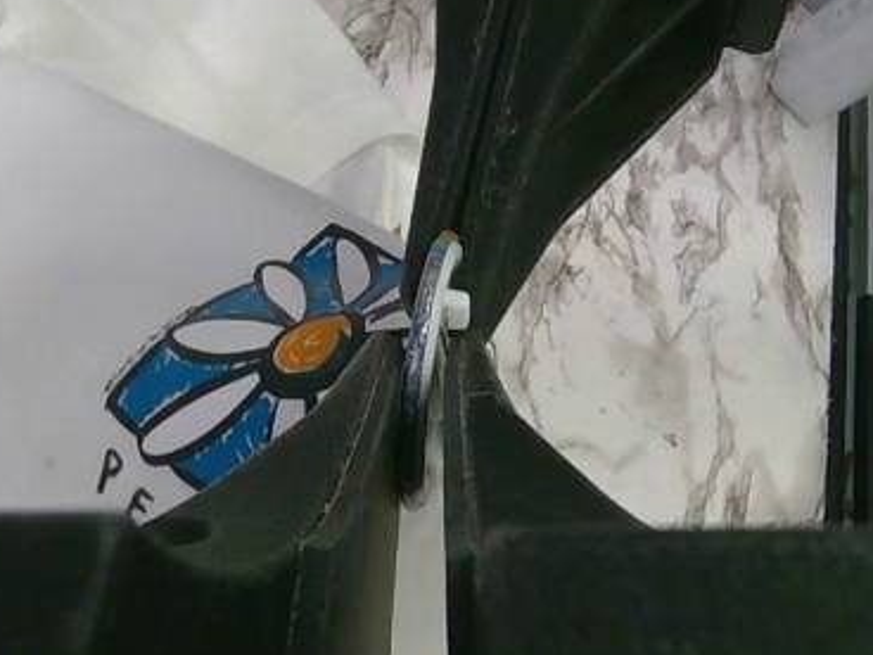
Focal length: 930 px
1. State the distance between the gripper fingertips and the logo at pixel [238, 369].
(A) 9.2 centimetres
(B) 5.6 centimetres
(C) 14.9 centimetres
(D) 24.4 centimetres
B
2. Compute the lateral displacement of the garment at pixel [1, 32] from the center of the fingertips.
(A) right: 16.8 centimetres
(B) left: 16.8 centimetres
B
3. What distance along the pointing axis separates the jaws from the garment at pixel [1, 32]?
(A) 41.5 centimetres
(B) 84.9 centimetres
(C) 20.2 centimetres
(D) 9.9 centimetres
C
